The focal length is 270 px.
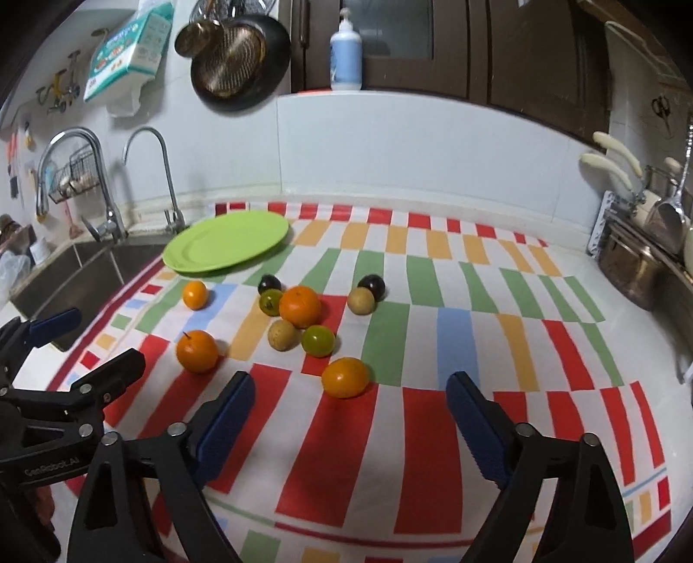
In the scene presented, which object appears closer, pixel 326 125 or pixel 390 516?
pixel 390 516

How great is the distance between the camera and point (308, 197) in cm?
49.8

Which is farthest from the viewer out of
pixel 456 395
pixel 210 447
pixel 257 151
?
pixel 257 151

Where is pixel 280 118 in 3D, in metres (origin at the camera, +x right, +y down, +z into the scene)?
(-0.136, -0.345, 0.414)

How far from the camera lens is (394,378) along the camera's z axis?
0.696 feet

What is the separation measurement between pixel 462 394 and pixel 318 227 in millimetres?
413

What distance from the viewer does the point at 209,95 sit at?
0.355m

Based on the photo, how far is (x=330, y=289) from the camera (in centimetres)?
31.2

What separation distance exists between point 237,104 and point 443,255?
473 mm

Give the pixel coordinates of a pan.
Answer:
[243,56]

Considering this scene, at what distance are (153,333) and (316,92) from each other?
470mm

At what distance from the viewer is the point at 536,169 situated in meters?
0.391

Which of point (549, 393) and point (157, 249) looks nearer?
point (549, 393)

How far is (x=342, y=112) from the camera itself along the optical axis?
39.9cm

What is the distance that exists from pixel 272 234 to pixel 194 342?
25.7 cm

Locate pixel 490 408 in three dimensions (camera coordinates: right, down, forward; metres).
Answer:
(0.047, 0.037, 0.076)

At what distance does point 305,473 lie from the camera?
14.8 cm

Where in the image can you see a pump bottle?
[345,52]

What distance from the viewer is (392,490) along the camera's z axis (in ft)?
0.453
